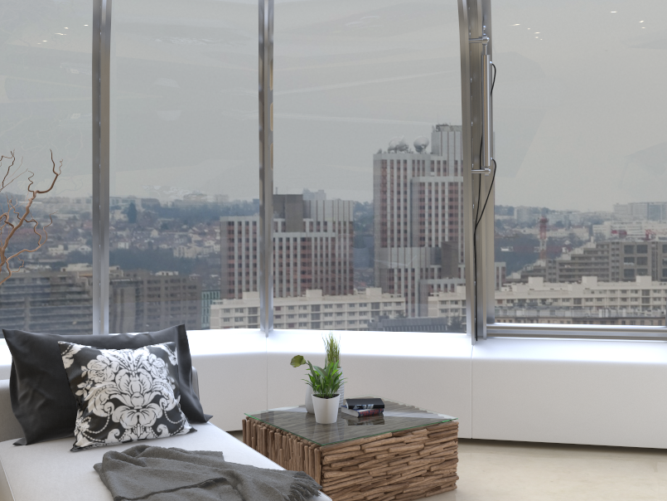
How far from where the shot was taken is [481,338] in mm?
5536

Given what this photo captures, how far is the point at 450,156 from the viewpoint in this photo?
17.6ft

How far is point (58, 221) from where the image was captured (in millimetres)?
5395

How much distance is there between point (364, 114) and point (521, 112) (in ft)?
3.71

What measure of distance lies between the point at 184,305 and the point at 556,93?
3.23 meters

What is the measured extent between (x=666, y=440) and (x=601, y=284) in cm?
117

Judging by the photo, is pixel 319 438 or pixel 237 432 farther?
pixel 237 432

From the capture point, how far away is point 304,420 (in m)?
4.27

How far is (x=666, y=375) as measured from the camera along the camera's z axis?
489 centimetres

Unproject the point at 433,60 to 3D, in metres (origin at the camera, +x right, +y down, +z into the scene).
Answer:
(0.71, -1.34, 5.19)

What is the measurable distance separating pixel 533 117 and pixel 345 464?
9.13 feet

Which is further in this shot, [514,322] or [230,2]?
[514,322]

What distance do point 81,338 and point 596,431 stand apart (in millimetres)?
3415

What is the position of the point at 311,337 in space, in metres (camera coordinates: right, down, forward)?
(-0.17, 0.68, 5.78)

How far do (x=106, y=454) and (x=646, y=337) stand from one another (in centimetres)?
384

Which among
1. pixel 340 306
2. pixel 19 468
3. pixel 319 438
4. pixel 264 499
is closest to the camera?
pixel 264 499

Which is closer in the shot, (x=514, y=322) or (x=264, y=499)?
(x=264, y=499)

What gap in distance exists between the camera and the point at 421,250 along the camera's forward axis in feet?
18.5

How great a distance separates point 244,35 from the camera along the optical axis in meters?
5.31

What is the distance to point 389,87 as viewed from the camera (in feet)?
17.5

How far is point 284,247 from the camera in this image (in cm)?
589

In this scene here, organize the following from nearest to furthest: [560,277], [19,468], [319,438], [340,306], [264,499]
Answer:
1. [264,499]
2. [19,468]
3. [319,438]
4. [560,277]
5. [340,306]

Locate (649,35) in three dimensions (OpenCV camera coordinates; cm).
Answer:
(209, -142, 480)
